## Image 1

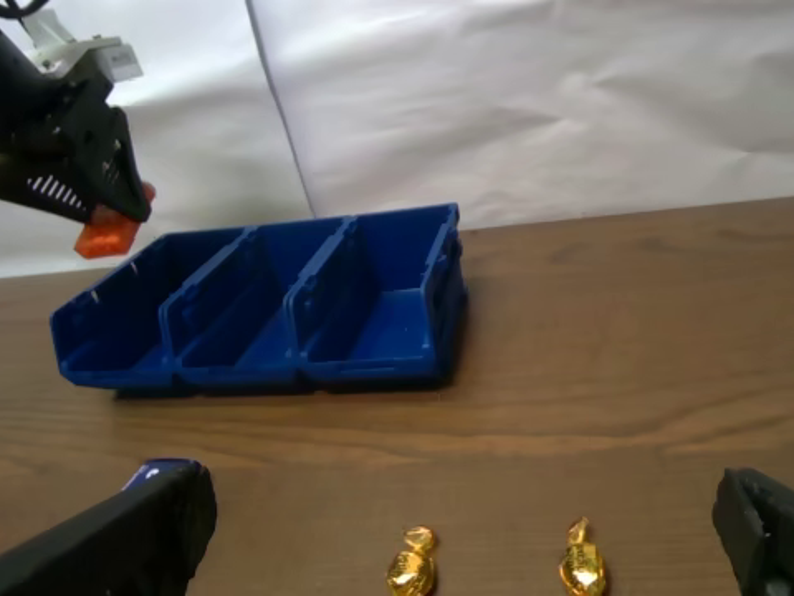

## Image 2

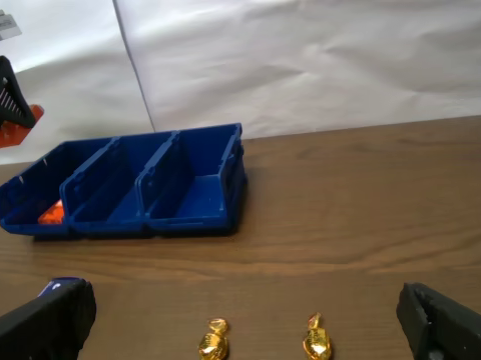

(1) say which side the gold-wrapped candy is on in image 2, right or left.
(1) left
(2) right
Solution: (2)
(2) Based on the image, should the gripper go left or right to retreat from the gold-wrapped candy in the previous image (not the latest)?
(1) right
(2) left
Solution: (2)
